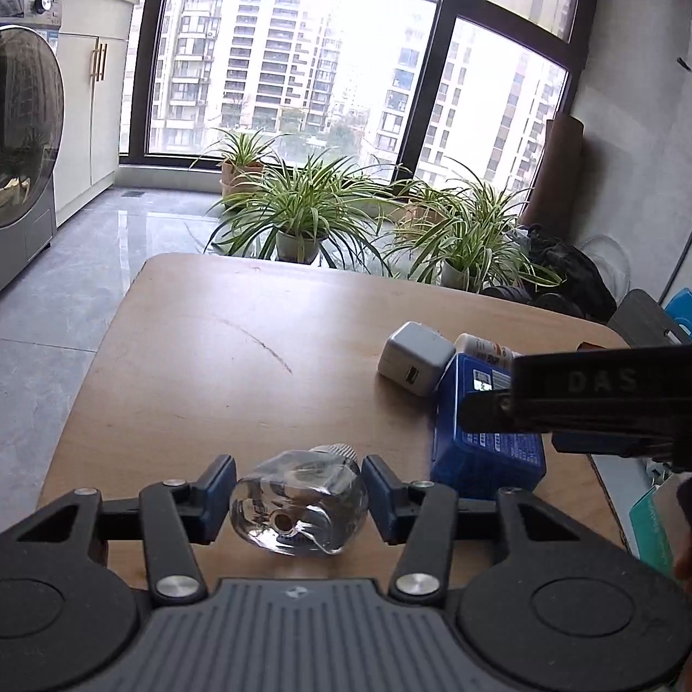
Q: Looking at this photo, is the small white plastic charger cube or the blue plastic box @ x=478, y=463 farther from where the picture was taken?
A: The small white plastic charger cube
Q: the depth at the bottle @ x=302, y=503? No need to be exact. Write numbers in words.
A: Five inches
